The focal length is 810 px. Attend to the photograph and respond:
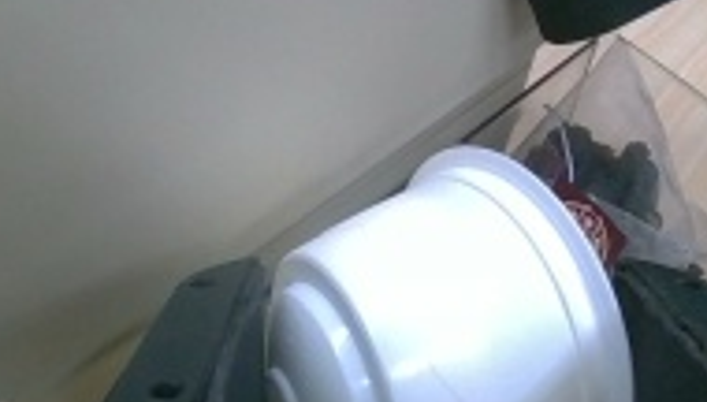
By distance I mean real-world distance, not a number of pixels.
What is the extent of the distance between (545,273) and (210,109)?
0.049 metres

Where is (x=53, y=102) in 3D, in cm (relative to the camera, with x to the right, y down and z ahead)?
(-3.2, -1.0, 8.8)

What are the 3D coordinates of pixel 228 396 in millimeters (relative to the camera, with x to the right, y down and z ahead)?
(-11, 18, 73)

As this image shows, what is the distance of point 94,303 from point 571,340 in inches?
2.36

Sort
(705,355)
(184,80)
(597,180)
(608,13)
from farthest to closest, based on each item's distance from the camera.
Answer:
(597,180) → (608,13) → (184,80) → (705,355)

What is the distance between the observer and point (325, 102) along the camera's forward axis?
12.6cm

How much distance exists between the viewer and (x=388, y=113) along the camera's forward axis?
14.1 cm

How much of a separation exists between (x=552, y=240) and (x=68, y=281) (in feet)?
0.189

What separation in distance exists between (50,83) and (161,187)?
0.074 feet

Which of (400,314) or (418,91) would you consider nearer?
(400,314)

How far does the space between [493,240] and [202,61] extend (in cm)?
4.4

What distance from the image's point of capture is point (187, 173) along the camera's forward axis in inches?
4.26

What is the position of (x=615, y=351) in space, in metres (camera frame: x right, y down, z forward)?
(0.027, 0.015, 0.082)

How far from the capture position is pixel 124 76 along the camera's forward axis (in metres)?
0.094

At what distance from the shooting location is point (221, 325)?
3.15 inches

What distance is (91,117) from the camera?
3.63 inches

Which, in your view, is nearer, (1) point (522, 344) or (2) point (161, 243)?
(1) point (522, 344)

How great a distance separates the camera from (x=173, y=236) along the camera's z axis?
104 mm

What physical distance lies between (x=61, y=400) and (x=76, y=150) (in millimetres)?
33

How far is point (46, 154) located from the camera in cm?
8.9

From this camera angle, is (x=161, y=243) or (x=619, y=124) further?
(x=619, y=124)

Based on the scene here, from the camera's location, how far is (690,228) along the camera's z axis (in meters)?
0.181

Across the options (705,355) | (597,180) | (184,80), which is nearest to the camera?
(705,355)
